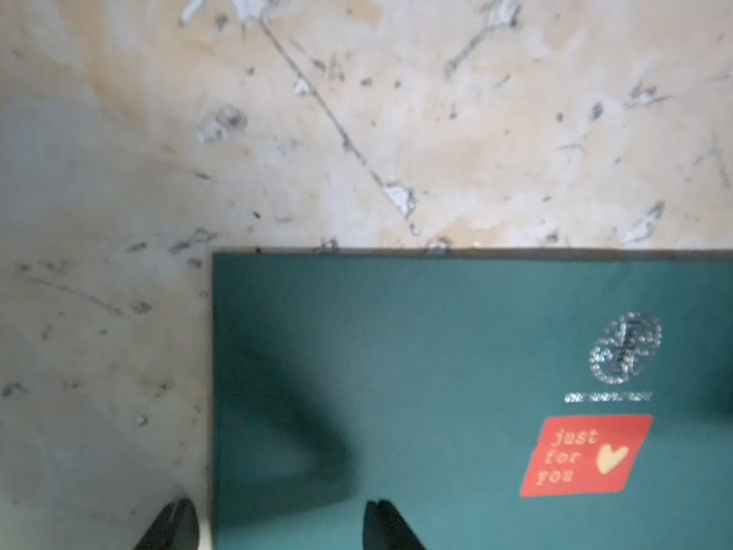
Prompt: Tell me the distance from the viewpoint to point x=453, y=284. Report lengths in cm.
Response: Roughly 9.6 centimetres.

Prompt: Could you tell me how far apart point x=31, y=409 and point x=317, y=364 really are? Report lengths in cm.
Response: Roughly 6.0 centimetres.

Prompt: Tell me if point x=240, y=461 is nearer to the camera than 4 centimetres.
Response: No.

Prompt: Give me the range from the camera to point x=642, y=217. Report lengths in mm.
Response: Roughly 112 millimetres.

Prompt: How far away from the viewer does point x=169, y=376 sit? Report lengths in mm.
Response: Roughly 75 millimetres.

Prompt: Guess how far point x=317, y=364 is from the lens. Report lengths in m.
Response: Roughly 0.087 metres.

